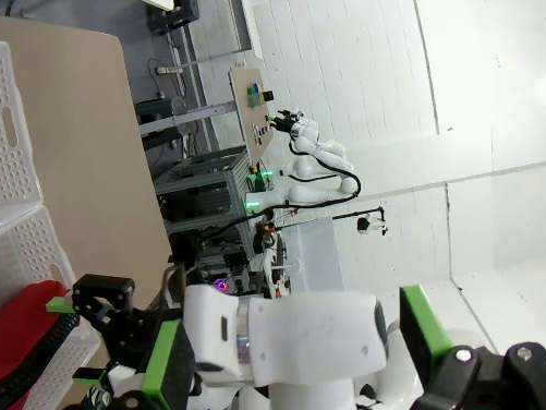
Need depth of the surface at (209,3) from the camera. Approximately 12.5 ft.
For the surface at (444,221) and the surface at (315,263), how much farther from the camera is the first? Close to 6.7 ft.
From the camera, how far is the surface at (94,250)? The camera is 2.2 ft from the surface at (94,250).
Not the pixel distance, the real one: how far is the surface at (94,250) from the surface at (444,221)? About 14.2 ft.
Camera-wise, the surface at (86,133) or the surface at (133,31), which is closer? The surface at (86,133) is nearer.
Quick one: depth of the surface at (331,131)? The surface at (331,131) sits about 13.7 ft away.
